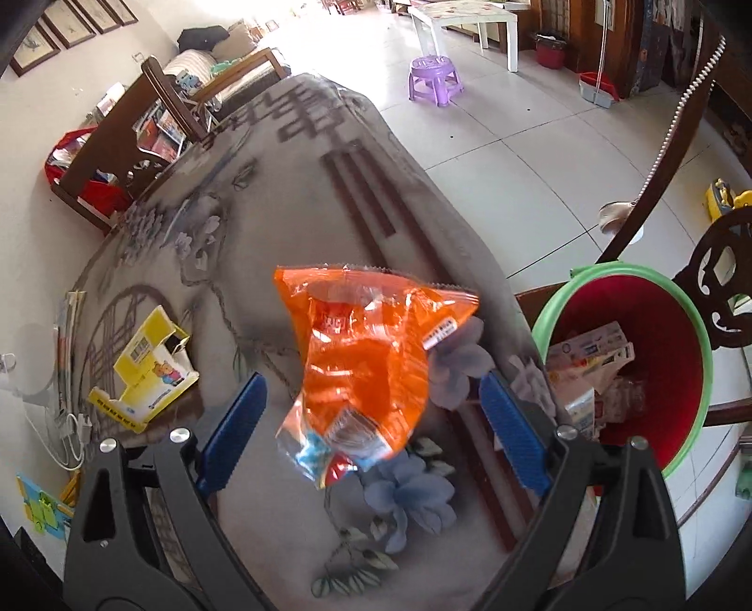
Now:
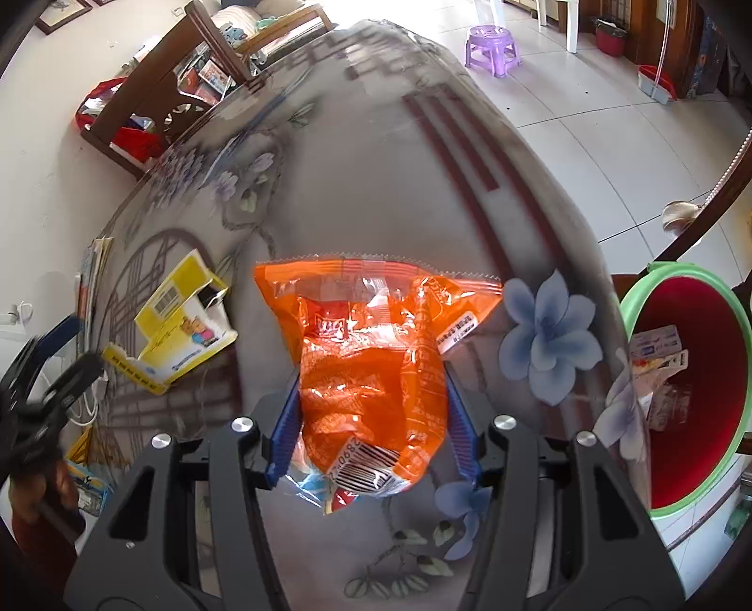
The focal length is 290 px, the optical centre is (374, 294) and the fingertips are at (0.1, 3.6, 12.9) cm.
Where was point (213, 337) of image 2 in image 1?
[179, 377]
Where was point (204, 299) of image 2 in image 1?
[170, 346]
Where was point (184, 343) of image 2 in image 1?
[157, 384]
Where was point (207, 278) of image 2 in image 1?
[171, 329]
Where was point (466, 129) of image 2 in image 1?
[371, 181]
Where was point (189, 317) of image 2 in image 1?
[159, 362]
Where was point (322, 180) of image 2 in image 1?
[258, 240]
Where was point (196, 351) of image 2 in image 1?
[167, 390]
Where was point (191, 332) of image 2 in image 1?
[162, 374]
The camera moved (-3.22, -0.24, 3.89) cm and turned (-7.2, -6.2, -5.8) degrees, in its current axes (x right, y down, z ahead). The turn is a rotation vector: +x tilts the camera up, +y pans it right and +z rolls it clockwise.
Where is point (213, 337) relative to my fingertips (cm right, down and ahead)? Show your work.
Match in image 1: (179, 377)
Lens distortion: too large to triangulate
Depth ≈ 17.8 cm
Right of the camera ≈ -11.2 cm
Down from the camera ≈ 3.0 cm
Offset = (right, down, depth) - fingertips = (-11.2, 3.0, 17.8) - (0.1, 3.6, 12.9) = (-11.3, -0.6, 4.9) cm
If I closed now, would that point be between the fingertips? no
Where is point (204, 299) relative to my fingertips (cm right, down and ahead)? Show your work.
Match in image 1: (170, 346)
Lens distortion: too large to triangulate
Depth ≈ 17.6 cm
Right of the camera ≈ -11.8 cm
Down from the camera ≈ 0.3 cm
Offset = (right, down, depth) - fingertips = (-11.8, 0.3, 17.6) - (0.1, 3.6, 12.9) = (-11.9, -3.3, 4.7) cm
If I closed now, would that point be between the fingertips? no
